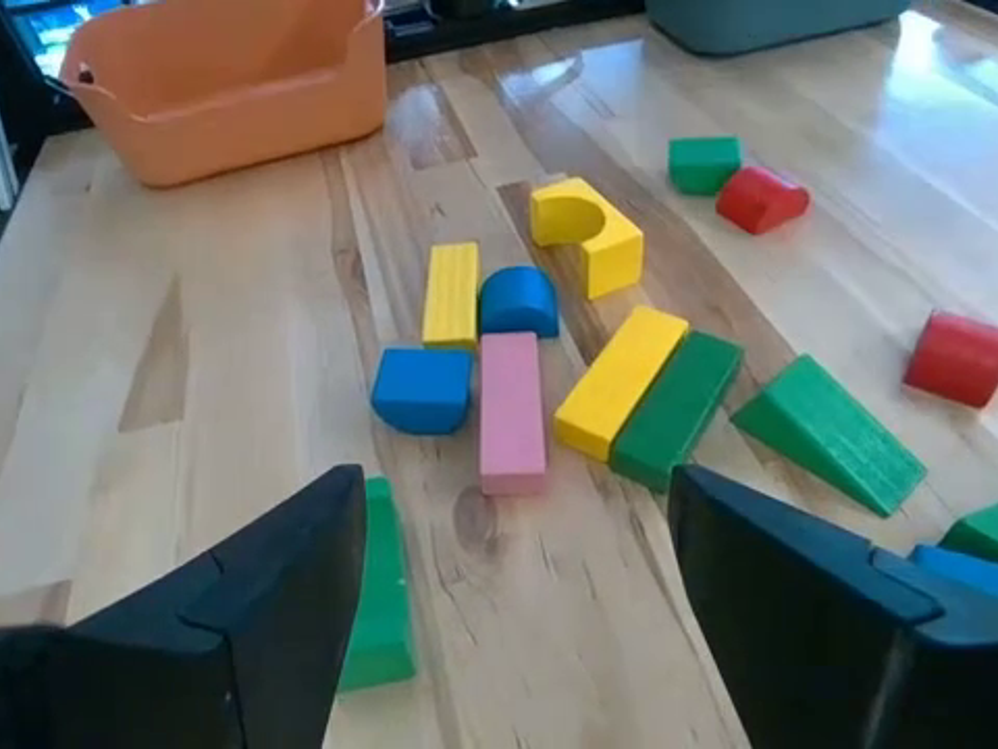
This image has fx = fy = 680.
The gripper is lined up with the yellow arch seen at x=576, y=219 once it moves forty-eight millimetres to the right and eight millimetres up.
From the hand's current position, the small red block seen at x=963, y=346 is to the right.
Depth-wise, along the approach, the pink bar lies in front of the fingers by one hundred seventy-three millimetres.
